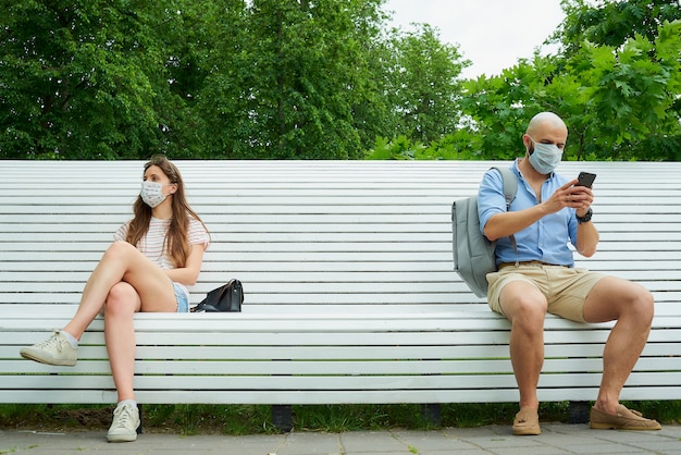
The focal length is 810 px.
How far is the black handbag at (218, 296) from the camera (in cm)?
455.5
